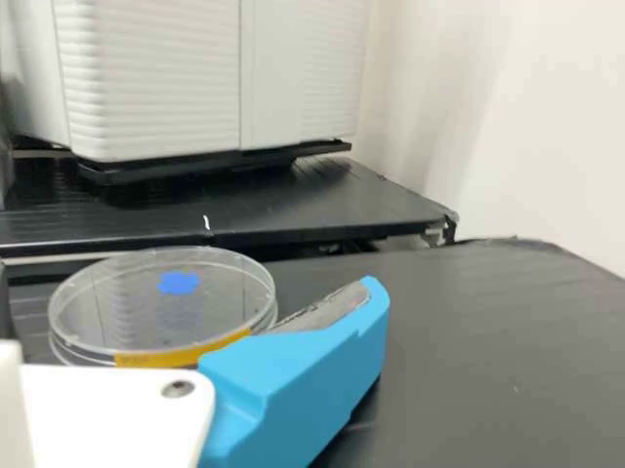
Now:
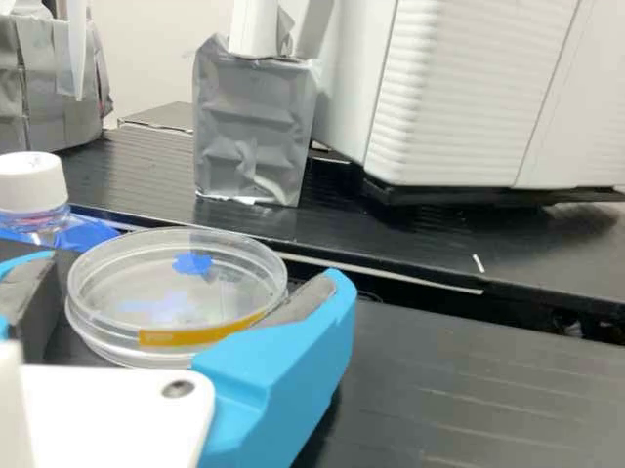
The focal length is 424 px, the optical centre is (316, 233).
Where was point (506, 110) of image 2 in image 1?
[203, 76]
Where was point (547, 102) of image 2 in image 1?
[243, 66]
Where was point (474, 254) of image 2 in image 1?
[204, 216]
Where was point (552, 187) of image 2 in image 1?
[279, 145]
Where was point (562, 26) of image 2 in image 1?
out of view
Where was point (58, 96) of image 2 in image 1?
out of view
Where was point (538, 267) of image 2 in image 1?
[262, 214]
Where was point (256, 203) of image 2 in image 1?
out of view
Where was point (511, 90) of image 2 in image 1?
[200, 56]
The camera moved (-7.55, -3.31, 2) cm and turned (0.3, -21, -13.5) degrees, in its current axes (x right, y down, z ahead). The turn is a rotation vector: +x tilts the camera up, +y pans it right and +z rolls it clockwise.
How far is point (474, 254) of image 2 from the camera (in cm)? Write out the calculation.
In image 1: (204, 216)
Lens distortion: small
Without the rotation = (204, 216) rotated by (-0.3, 21, 13.5) degrees = (367, 212)
Disparity in x = 367 - 474 = -107 px
Pixels from centre = 367 - 316 = 51 px
Depth = (focal length * move right - pixels from centre * move ahead) / disparity = (424 * (-7.55) - 51 * 2) / (-107) = (-3201.2 - 102) / (-107) = -3303.2 / (-107) = 30.9 cm
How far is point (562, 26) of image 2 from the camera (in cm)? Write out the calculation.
In image 1: out of view, so can't triangulate
Depth by eye ~ 31.2 cm
